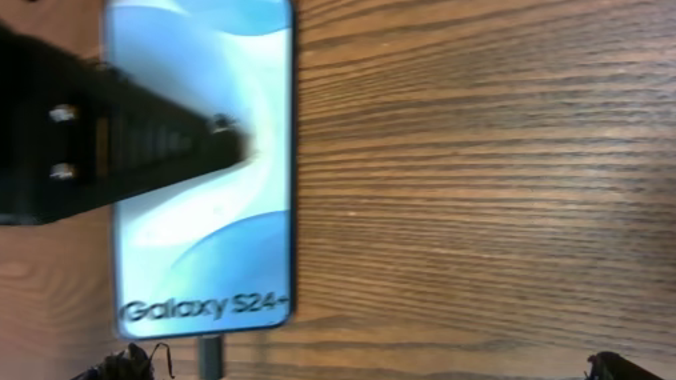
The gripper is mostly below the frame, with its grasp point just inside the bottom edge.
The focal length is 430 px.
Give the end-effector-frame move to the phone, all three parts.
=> Roughly 0.078 metres left, 0.066 metres up and 0.128 metres forward.
